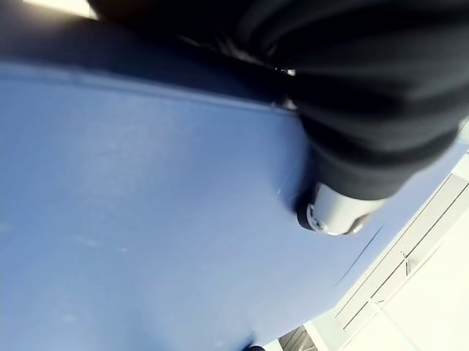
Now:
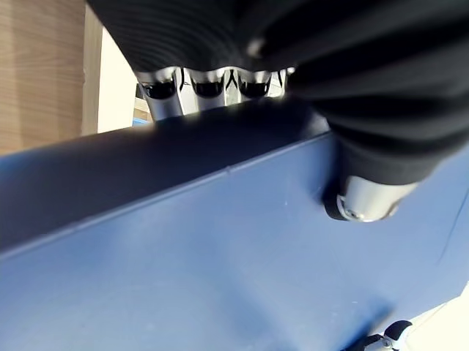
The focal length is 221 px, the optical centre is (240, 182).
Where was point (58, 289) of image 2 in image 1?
out of view
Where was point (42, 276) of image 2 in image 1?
out of view
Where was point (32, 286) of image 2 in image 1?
out of view
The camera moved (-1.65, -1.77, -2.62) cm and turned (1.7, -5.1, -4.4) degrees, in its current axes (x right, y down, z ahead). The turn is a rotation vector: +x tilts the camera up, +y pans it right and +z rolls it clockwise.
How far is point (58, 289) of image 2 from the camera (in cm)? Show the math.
In image 1: out of view, so can't triangulate
Depth ≈ 6.7 cm
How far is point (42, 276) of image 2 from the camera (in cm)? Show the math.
In image 1: out of view, so can't triangulate
Depth ≈ 6.3 cm
